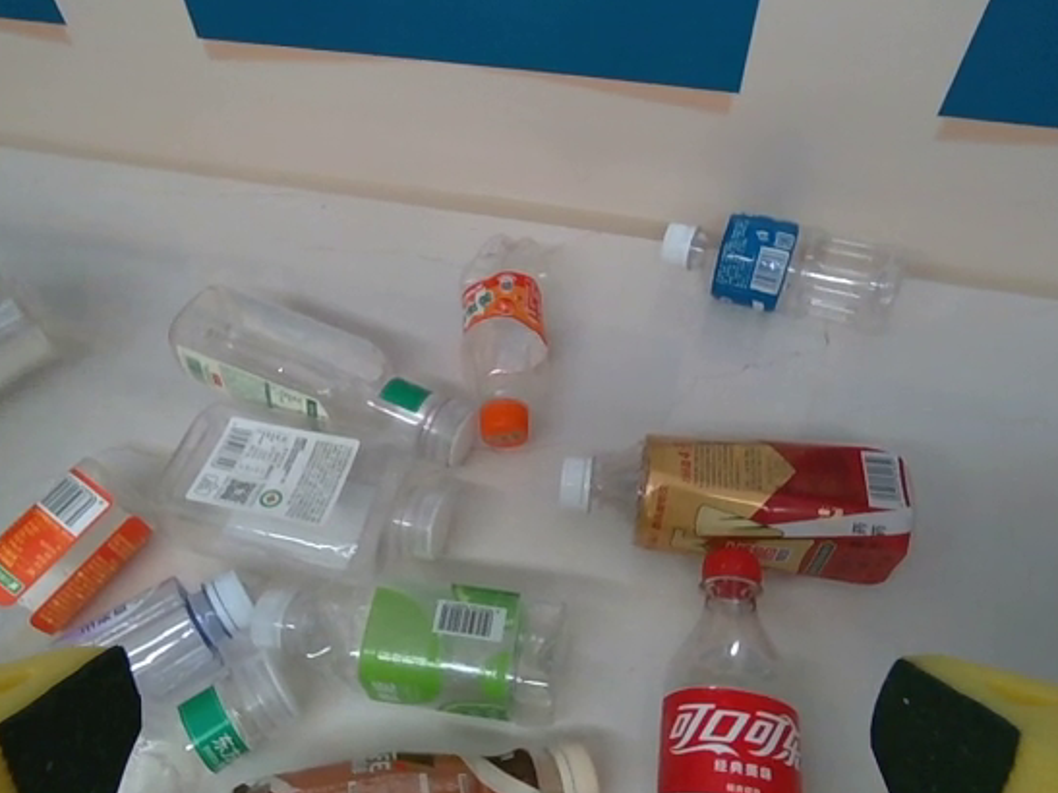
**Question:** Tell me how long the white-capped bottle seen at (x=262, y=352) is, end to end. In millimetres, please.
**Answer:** Roughly 206 mm

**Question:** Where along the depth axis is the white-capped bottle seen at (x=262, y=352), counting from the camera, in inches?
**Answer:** Roughly 18.8 in

